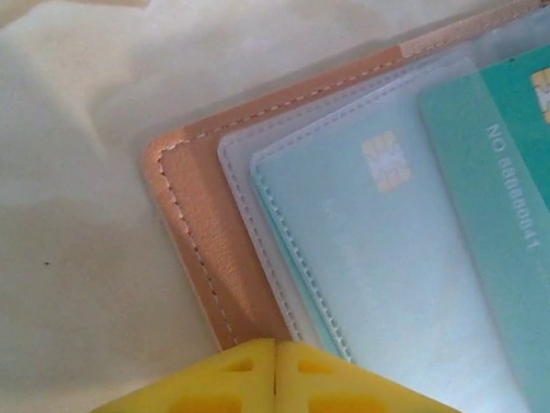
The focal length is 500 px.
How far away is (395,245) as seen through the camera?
0.098 m

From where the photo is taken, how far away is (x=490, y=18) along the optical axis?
0.375 feet

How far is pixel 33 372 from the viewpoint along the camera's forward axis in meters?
0.085

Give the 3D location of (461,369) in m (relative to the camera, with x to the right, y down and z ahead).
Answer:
(0.037, 0.032, 0.100)

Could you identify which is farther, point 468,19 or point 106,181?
point 468,19

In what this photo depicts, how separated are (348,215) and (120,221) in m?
0.042

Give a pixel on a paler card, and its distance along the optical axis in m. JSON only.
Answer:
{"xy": [368, 244], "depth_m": 0.097}

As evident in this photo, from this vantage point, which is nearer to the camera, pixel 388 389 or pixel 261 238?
pixel 388 389

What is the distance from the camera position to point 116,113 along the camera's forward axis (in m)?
0.089

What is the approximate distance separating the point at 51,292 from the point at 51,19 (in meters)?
0.047

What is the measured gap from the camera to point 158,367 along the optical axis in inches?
3.63

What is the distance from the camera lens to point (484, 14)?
11.6 cm

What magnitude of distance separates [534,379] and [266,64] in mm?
83

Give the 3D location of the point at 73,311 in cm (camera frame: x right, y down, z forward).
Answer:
(-3.5, 1.8, 8.7)

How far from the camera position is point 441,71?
97mm

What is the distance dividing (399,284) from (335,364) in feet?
0.079

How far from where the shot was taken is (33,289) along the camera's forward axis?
8.5 cm
